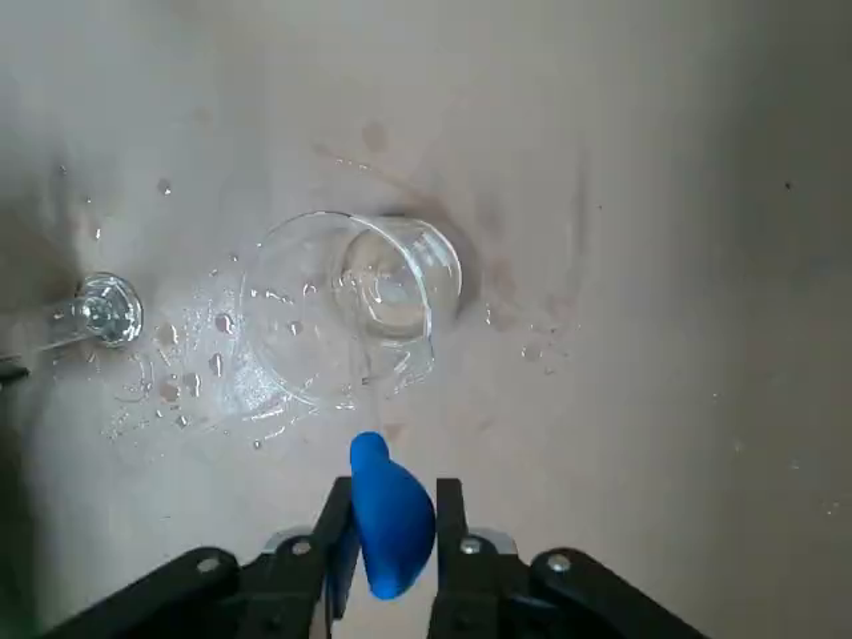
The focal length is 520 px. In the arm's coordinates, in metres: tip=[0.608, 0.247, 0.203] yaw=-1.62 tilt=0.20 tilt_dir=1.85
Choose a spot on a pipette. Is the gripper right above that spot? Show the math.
Pipette: pixel (392, 517)
Spot straight below the gripper: (399, 502)
Gap right in the picture ≈ 0.004 m
Gap up in the picture ≈ 0.006 m (as if seen from straight overhead; perspective puts the point's pixel below the landing spot)
Picture right, in the arm's axes = (cos(yaw), sin(yaw)) = (cos(-1.62), sin(-1.62)) = (-0.049, -0.999)
Picture up, in the arm's axes = (-sin(yaw), cos(yaw)) = (0.999, -0.049)
Move = gap right × picture right + gap up × picture up = 0.004 × (-0.049, -0.999) + 0.006 × (0.999, -0.049) = (0.006, -0.004) m
Goal = tip + move = (0.608, 0.247) + (0.006, -0.004) = (0.614, 0.243) m
Length of the move = √(0.006² + (-0.004)²) = 0.007 m
Lined up (within 0.02 m)? 0.007 < 0.02, so yes
